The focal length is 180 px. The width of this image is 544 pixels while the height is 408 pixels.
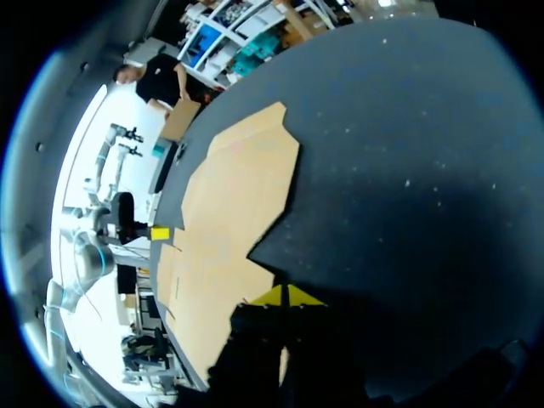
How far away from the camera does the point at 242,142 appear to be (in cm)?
21.6

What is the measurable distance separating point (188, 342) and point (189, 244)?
0.546 feet

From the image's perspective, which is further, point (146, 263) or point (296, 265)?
point (146, 263)

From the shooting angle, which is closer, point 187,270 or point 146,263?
point 187,270

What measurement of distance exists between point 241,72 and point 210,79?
111.3cm

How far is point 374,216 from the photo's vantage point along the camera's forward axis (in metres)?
0.092

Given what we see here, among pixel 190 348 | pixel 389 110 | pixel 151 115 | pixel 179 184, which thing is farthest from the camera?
pixel 151 115

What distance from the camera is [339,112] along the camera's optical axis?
4.93 inches

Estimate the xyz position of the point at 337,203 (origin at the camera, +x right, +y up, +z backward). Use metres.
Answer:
(0.034, 0.009, -0.110)

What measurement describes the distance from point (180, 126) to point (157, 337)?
2825mm

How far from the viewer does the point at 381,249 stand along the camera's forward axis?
0.085 m

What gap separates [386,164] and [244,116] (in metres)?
0.238

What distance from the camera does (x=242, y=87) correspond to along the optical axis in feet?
1.050

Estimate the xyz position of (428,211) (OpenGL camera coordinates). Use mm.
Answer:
(76, 4, -71)

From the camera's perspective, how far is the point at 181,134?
3.357 feet

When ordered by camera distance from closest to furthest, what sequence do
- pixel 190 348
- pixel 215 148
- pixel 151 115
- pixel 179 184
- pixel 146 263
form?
pixel 190 348
pixel 215 148
pixel 179 184
pixel 146 263
pixel 151 115

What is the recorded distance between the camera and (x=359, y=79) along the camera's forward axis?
0.118m

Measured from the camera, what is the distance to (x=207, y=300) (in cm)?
18.4

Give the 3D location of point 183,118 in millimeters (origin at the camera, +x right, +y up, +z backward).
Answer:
(-747, 735, -1004)

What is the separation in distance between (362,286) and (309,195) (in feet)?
0.232

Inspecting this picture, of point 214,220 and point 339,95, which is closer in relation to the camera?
point 339,95

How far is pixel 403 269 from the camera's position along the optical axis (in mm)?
74

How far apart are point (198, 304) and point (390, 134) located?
273 millimetres
